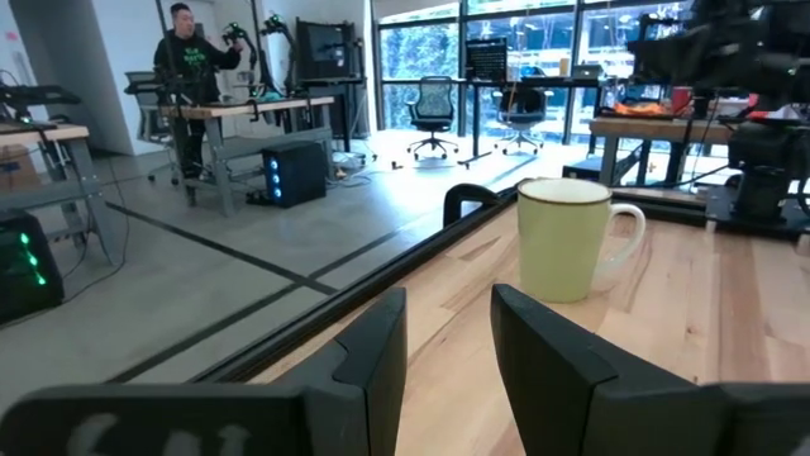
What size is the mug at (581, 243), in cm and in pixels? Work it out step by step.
Real size ≈ 12.7 cm
Edge pixels: (581, 180), (581, 298)
Size in the image = 298 - 180 = 118 px
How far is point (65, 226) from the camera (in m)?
2.826
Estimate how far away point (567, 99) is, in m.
4.688
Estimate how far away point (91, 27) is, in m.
4.635
